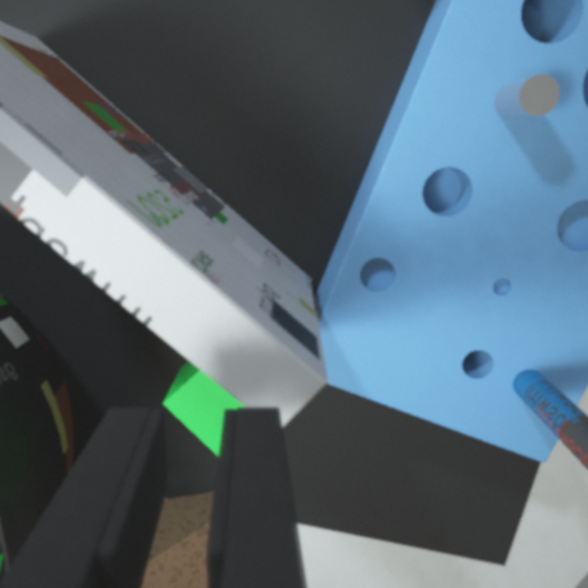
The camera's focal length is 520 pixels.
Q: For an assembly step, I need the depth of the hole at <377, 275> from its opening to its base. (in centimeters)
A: 0.5 cm
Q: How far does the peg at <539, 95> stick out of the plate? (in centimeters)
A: 2.0 cm
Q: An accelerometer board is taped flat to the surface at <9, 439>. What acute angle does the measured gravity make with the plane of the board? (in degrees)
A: 3°
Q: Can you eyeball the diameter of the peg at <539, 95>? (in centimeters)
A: 1.2 cm
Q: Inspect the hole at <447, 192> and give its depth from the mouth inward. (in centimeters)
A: 1.3 cm
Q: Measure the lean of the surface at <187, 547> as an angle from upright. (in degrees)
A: 52°
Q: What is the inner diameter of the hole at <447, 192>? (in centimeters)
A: 1.7 cm
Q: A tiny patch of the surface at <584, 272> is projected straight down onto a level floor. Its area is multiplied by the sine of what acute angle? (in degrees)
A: 90°
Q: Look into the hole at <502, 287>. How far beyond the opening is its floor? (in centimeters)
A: 0.3 cm
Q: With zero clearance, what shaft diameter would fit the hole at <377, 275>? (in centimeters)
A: 1.3 cm
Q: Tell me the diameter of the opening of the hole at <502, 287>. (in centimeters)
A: 0.7 cm
